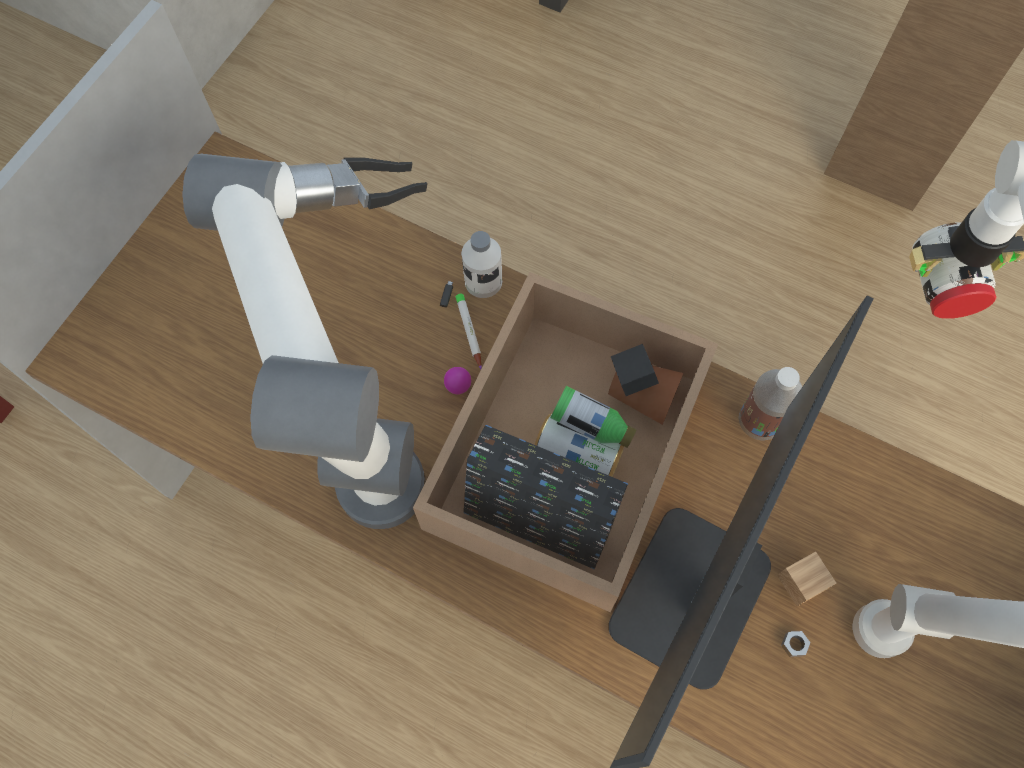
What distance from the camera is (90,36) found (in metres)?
2.655

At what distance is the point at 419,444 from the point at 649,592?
0.408 meters

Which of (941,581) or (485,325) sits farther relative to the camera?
(485,325)

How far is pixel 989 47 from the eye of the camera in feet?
6.377

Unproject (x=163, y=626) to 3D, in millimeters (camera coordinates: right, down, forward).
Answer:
(-752, 523, 2067)

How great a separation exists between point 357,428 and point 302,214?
0.769 m

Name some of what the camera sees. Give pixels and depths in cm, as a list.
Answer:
- nut (803,642): 133.7 cm
- marker (469,328): 152.9 cm

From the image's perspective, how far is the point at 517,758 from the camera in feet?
6.423

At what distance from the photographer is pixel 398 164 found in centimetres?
143.1

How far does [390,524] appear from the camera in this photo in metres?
1.399

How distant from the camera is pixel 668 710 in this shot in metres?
0.865

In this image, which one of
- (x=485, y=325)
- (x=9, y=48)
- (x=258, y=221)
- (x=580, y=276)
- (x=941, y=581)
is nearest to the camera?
(x=258, y=221)

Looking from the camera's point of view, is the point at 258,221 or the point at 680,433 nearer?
the point at 258,221

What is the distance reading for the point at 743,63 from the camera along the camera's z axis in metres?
2.642

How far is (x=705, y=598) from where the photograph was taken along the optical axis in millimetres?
1051

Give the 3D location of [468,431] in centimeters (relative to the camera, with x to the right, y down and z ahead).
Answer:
(-6.3, 6.9, 139.6)

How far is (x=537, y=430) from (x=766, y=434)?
13.59 inches

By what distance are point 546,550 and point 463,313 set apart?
15.90 inches
